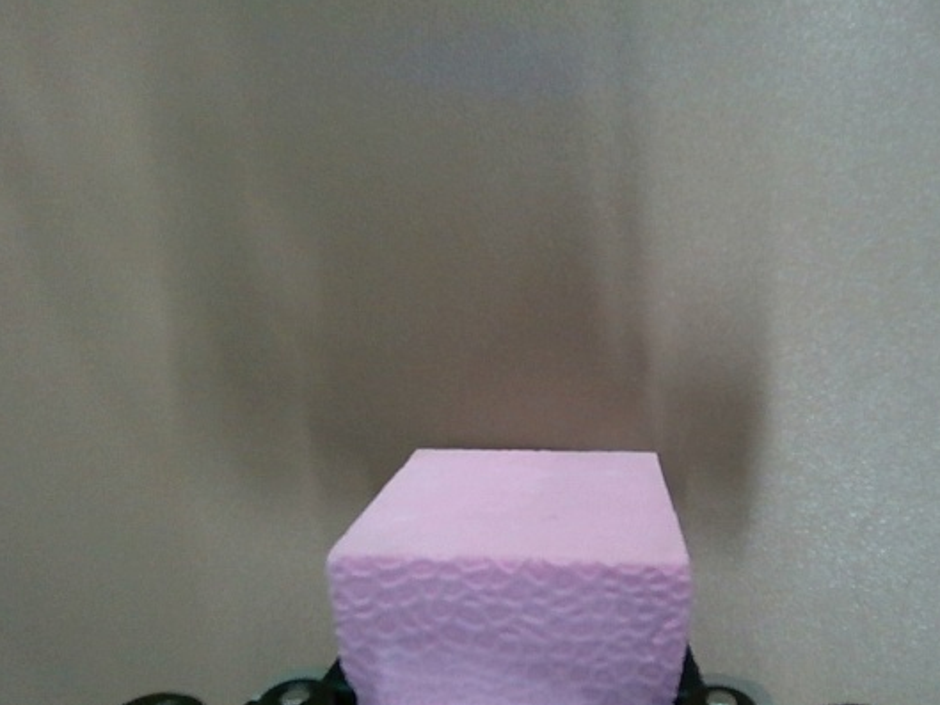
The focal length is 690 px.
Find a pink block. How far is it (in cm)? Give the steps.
Position in the image: (512, 585)
Opposite edges: (338, 633), (686, 633)
Size in the image = 686 - 338 = 348 px
True size ≈ 5.7 cm
Depth = focal length × true size / size in the image = 690 × 5.7 / 348 = 11.3 cm
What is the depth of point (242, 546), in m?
0.187
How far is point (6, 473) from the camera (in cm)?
19.4
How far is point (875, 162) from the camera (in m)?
0.141
